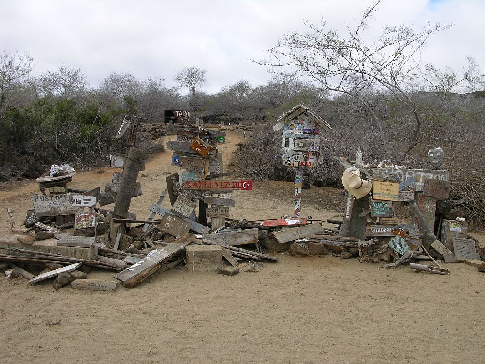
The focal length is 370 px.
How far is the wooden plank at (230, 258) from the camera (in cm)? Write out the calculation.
Opposite edges: (222, 247), (236, 266)
Real span: about 37.4 cm
Span in pixels = sqrt((236 - 222)^2 + (266 - 247)^2) = 24 px
Distance = focal length * real span / span in pixels = 370 * 37.4 / 24 = 576.6 cm
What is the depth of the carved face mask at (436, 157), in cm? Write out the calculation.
Opposite edges: (436, 147), (436, 169)
Real span: about 40.0 cm
Span in pixels = 169 - 147 = 22 px
Distance = focal length * real span / span in pixels = 370 * 40.0 / 22 = 672.7 cm
